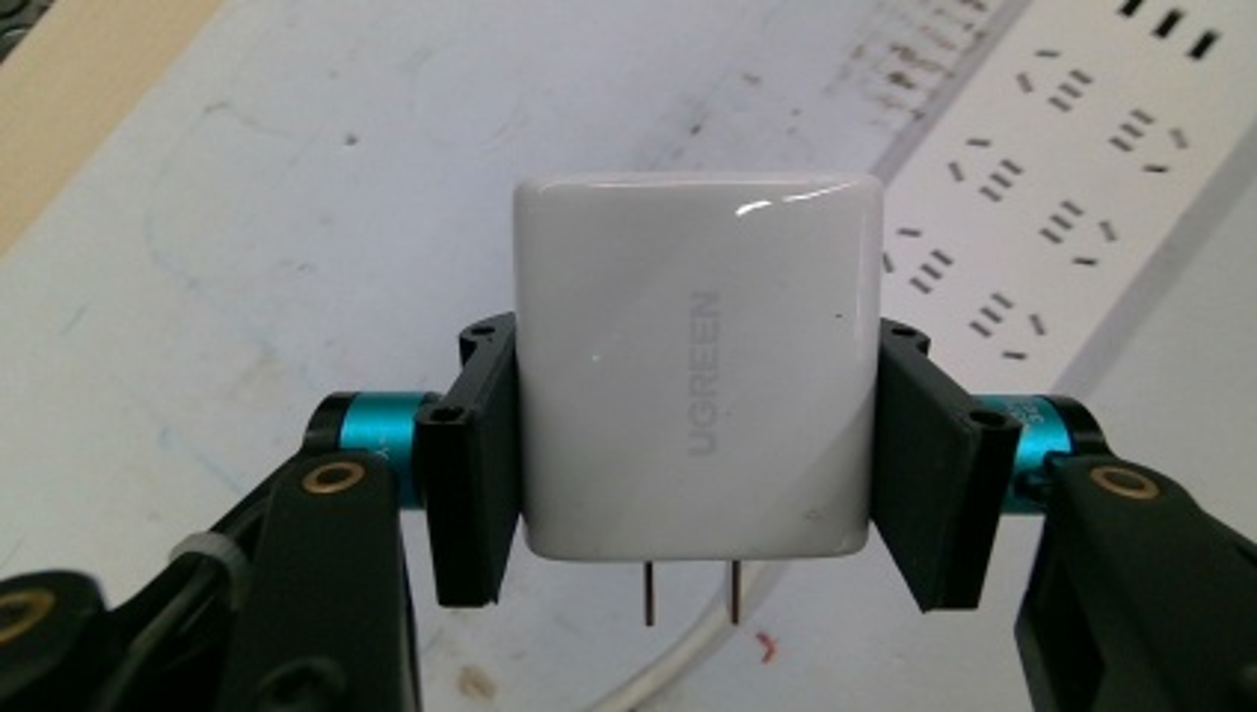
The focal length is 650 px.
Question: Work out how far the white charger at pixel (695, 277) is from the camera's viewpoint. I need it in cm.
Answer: Roughly 8.9 cm.

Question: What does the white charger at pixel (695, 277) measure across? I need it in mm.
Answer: Roughly 50 mm.

